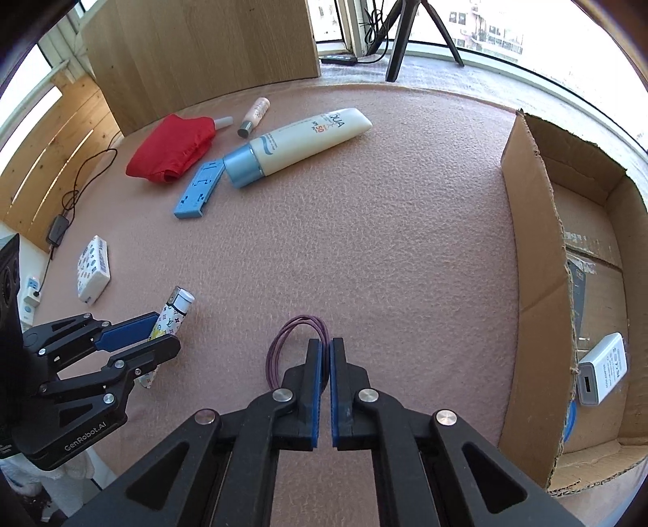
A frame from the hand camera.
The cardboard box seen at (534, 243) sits eleven centimetres from the camera.
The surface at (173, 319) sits fourteen centimetres from the camera.
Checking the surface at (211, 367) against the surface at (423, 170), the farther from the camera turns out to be the surface at (423, 170).
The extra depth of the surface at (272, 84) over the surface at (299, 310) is fourteen centimetres.
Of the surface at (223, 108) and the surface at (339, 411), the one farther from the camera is the surface at (223, 108).
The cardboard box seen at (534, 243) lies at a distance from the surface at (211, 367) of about twenty-two centimetres.
